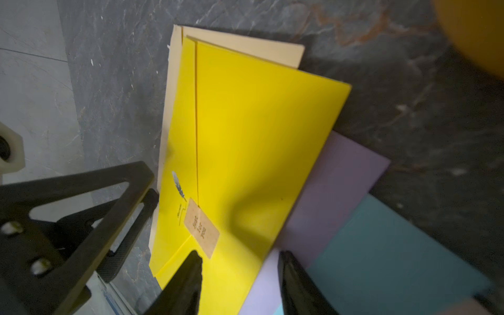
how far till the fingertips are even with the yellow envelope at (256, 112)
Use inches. 1.2 in
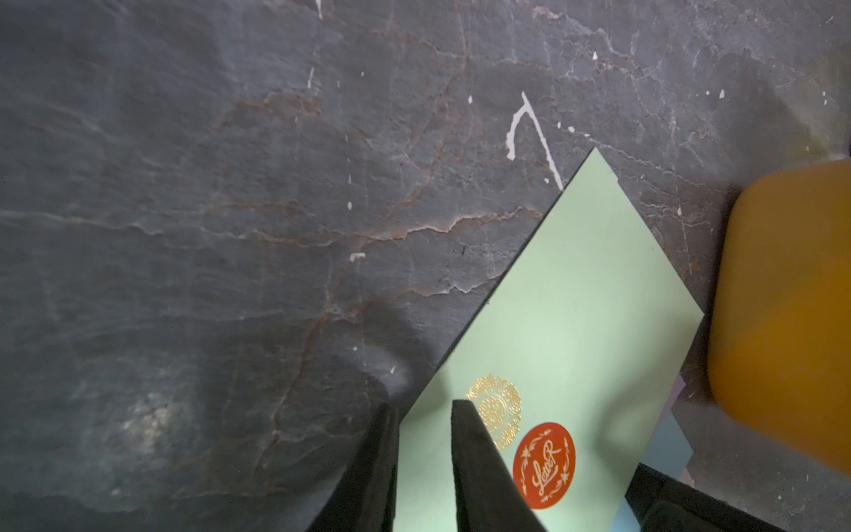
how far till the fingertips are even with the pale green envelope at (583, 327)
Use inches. 1.6 in
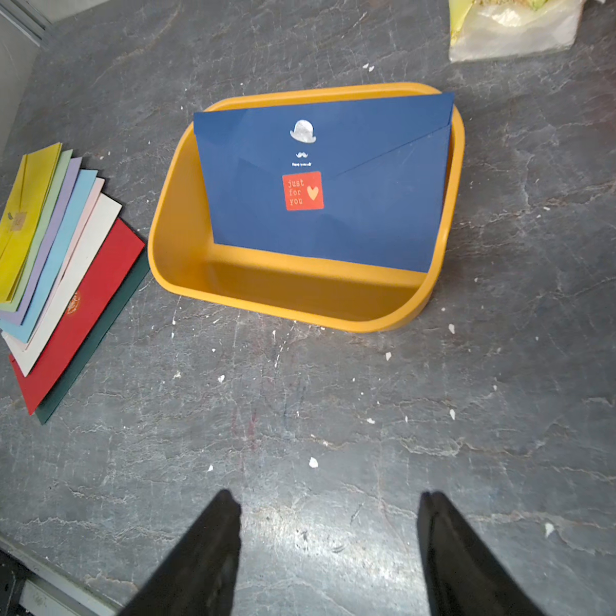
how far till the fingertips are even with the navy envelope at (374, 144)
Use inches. 7.3 in
